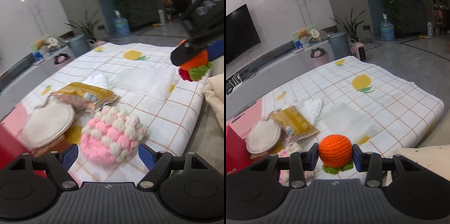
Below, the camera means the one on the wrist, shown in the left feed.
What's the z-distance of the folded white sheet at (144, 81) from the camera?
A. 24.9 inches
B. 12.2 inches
B
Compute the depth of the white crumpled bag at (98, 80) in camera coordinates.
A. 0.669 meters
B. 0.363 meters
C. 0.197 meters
B
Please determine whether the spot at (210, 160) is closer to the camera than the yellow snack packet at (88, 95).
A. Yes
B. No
A
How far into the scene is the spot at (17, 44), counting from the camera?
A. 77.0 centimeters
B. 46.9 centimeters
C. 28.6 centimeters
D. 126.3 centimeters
D
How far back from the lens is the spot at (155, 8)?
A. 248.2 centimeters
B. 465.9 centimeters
A
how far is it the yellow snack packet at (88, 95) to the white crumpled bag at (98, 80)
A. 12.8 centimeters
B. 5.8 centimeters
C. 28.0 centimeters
A
